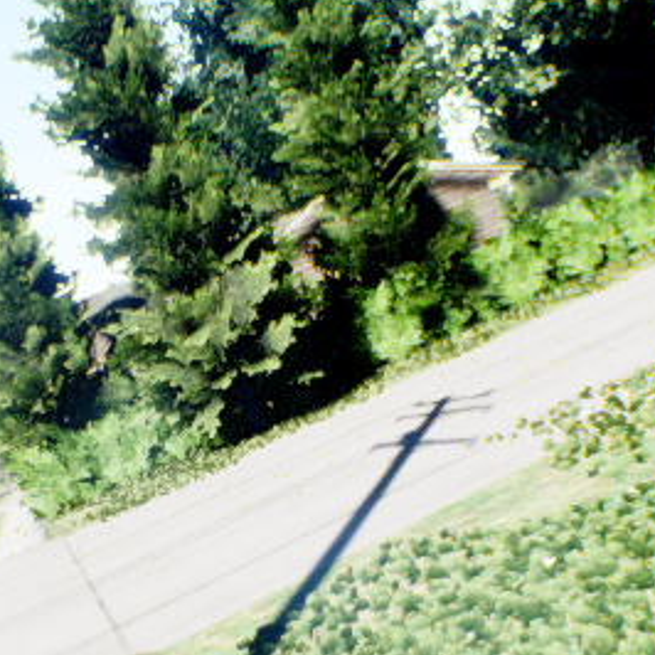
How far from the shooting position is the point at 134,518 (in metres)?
12.9

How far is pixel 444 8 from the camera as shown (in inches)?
2201

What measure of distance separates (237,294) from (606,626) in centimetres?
1503

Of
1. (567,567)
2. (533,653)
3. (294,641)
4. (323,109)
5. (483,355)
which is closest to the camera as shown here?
(533,653)

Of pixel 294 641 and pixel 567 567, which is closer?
pixel 567 567

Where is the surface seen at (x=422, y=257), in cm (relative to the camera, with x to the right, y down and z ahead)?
(252, -172, 2383)

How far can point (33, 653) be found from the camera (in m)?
6.18

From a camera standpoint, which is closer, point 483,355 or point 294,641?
point 294,641

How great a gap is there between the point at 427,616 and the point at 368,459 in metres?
5.56

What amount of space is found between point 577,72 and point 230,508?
67553 mm

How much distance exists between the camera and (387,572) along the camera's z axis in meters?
4.96

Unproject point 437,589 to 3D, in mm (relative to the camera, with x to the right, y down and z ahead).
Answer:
(604, 1462, 4284)

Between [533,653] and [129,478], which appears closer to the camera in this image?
[533,653]

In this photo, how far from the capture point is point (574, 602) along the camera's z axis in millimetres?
3498

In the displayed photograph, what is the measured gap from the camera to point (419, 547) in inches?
199

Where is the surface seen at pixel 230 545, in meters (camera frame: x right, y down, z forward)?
(-0.98, 2.21, 7.67)

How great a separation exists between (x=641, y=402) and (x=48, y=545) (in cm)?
1098

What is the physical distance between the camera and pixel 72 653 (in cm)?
577

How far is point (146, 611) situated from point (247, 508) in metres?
3.20

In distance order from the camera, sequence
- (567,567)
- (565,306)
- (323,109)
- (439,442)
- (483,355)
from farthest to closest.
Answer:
(323,109)
(565,306)
(483,355)
(439,442)
(567,567)

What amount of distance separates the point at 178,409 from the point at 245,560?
11.6 metres

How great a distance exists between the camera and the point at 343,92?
78.6 feet

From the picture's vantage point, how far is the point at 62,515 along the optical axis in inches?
728
